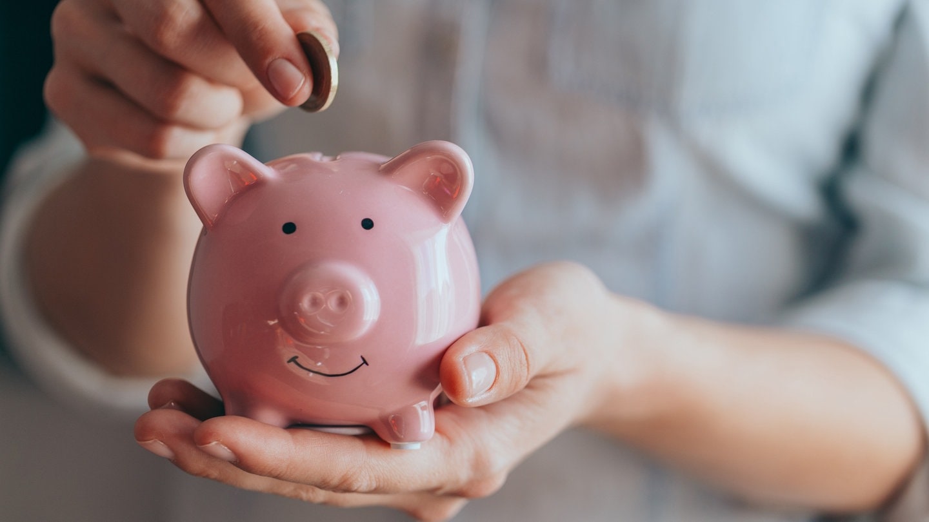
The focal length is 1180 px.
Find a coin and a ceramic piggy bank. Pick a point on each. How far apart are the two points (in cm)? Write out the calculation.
Coin: pixel (320, 71), depth: about 38.6 cm
Ceramic piggy bank: pixel (331, 283), depth: about 35.7 cm
Offset in the image plane: about 7.0 cm
Depth offset = 38.6 - 35.7 = 2.9 cm
Total distance = sqrt(offset in the image plane^2 + depth offset^2) = sqrt(7.0^2 + 2.9^2) = 7.6 cm
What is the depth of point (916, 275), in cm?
57.1
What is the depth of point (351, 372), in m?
0.37
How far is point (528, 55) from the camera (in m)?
0.57
